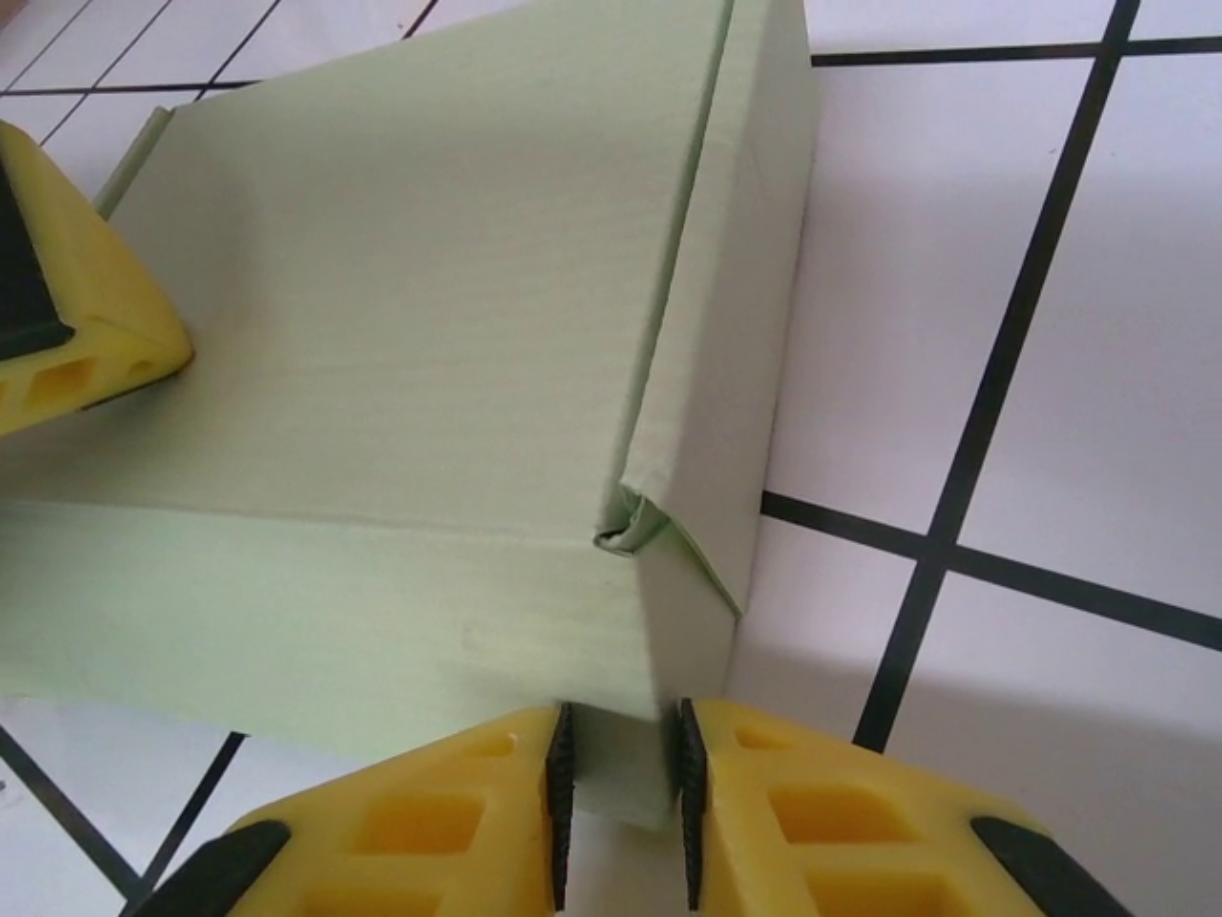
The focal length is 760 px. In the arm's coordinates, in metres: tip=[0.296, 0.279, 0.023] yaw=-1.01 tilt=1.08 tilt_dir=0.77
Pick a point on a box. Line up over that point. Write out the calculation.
Box: pixel (422, 325)
Where the gripper would land: (627, 745)
Error right in the picture: about -0.017 m
Error up in the picture: about 0.051 m
Picture right, in the arm's axes = (cos(yaw), sin(yaw)) = (cos(-1.01), sin(-1.01)) = (0.532, -0.847)
Picture up, in the arm's axes = (-sin(yaw), cos(yaw)) = (0.847, 0.532)
Move = error right * picture right + error up * picture up = -0.017 * (0.532, -0.847) + 0.051 * (0.847, 0.532) = (0.034, 0.042) m
New position = tip + move = (0.296, 0.279) + (0.034, 0.042) = (0.330, 0.321) m
Distance to move = sqrt(0.034^2 + 0.042^2) = 0.054 m
Lined up before the move (within 0.02 m)? 0.054 >= 0.02, so no
